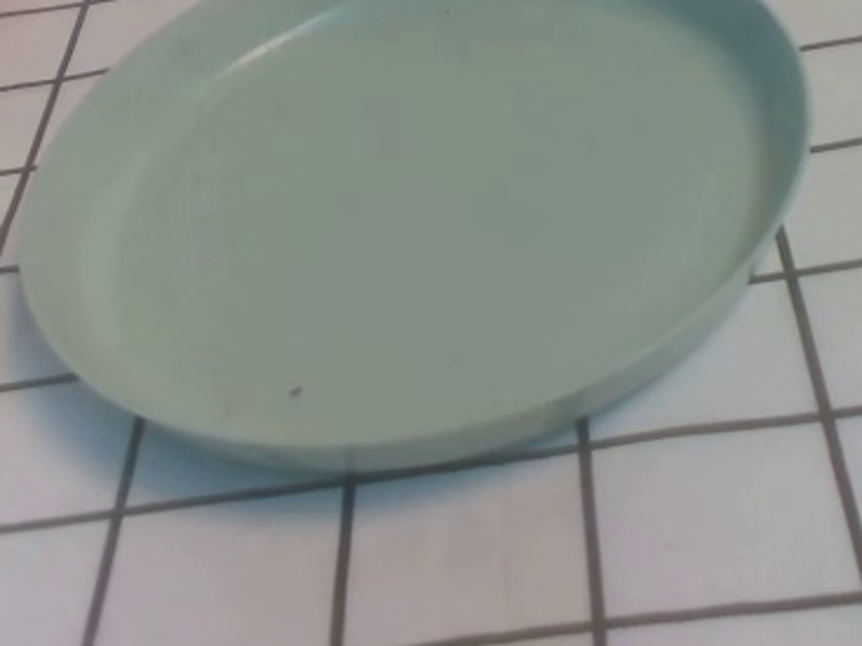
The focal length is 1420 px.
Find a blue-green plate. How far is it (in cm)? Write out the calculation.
Location: (409, 182)
Opposite edges: (27, 294), (806, 99)
Size in the image = √((806 - 27)² + (294 - 99)²) = 803 px
Actual size ≈ 19.6 cm
Distance = focal length · actual size / size in the image = 1420 · 19.6 / 803 = 34.7 cm
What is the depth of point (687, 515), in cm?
28.8
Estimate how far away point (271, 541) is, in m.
0.303
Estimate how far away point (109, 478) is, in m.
0.323
